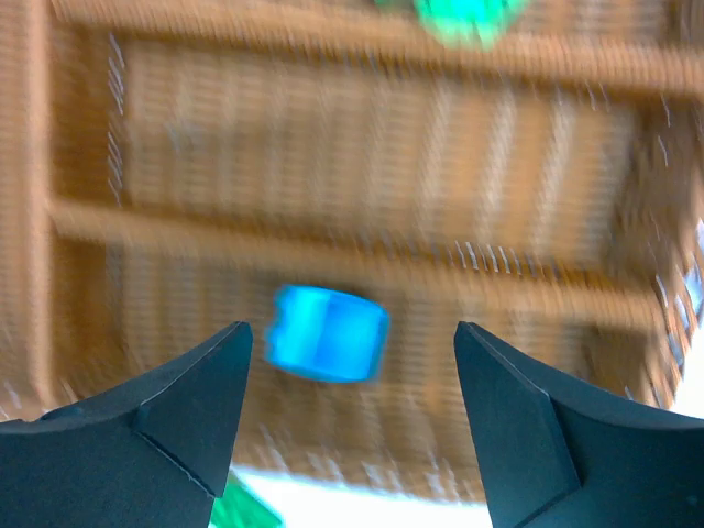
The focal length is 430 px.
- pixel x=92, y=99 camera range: 195 mm
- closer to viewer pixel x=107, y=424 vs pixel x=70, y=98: pixel x=107, y=424
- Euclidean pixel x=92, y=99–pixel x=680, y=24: 265 mm
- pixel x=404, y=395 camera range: 243 mm
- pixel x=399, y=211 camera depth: 222 mm
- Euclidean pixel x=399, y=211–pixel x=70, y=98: 155 mm
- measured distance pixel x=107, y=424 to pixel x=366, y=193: 173 mm
